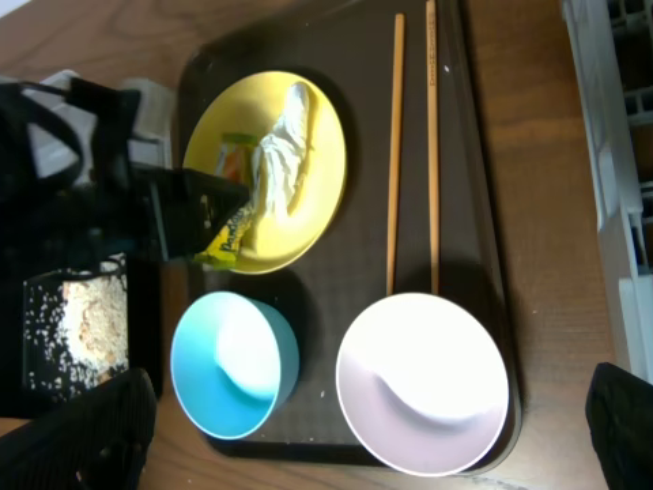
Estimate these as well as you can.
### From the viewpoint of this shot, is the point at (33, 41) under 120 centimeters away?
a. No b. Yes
b

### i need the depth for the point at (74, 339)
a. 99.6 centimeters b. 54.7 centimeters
b

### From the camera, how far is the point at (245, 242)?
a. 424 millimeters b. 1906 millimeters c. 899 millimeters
a

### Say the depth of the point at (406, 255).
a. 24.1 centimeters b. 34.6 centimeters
b

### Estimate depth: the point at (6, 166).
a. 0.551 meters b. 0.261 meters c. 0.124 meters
b

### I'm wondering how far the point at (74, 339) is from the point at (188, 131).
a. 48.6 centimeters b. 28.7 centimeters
b

